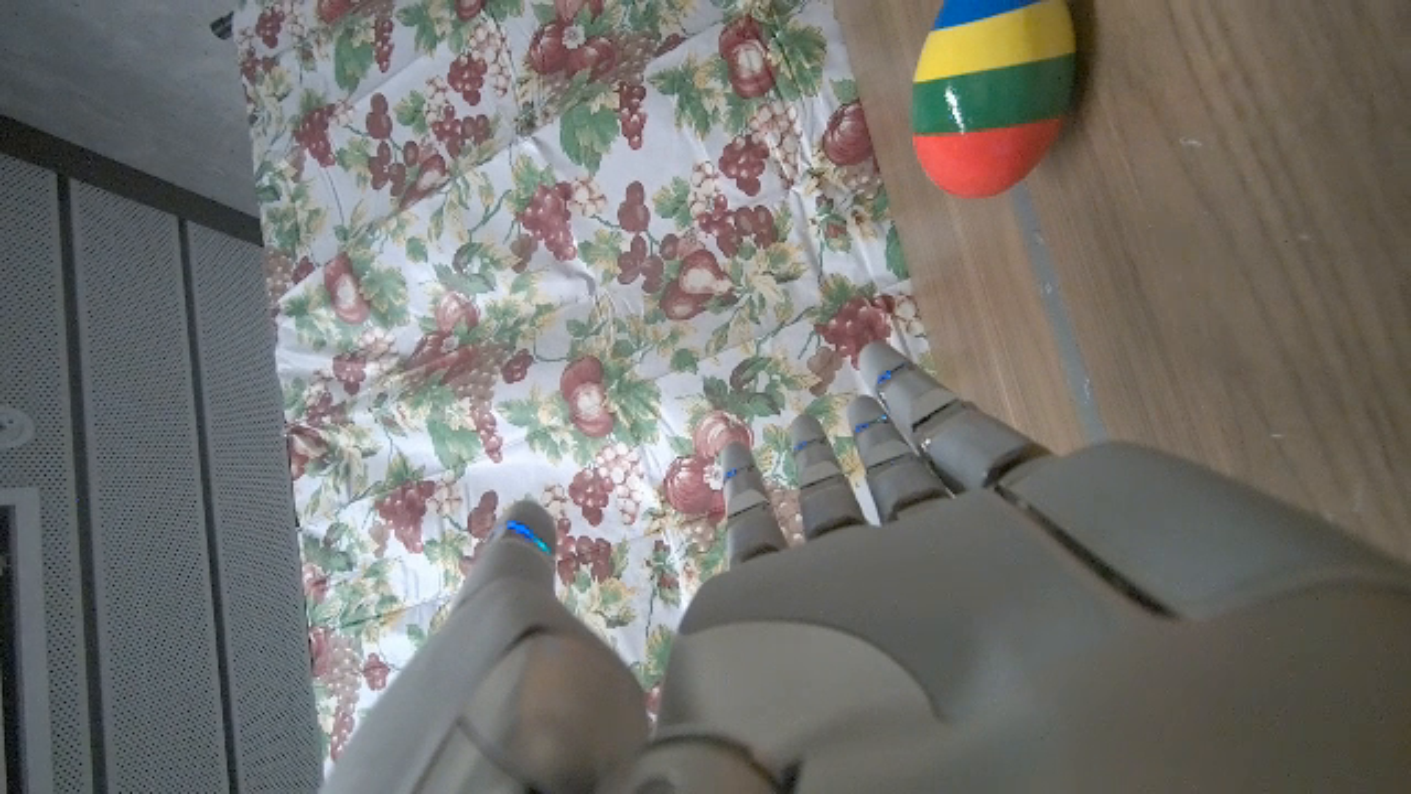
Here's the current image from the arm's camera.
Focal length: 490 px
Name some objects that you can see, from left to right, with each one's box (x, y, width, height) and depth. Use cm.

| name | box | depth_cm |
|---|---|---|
| floral fruit tablecloth | [236, 0, 690, 759] | 63.8 |
| striped colorful maraca | [913, 0, 163, 196] | 17.4 |

